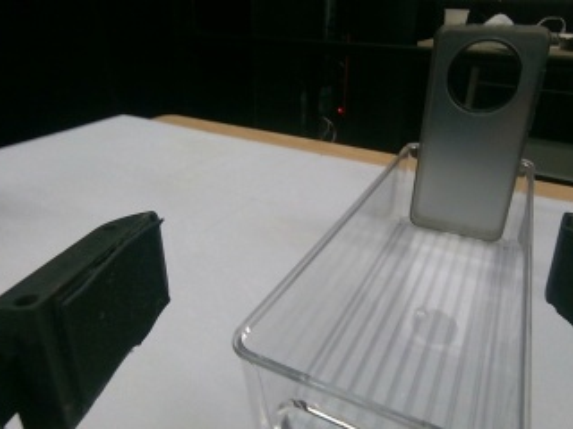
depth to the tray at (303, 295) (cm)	19.3
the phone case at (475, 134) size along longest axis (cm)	16.8
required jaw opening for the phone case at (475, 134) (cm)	7.8
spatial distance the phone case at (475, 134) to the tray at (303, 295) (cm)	20.3
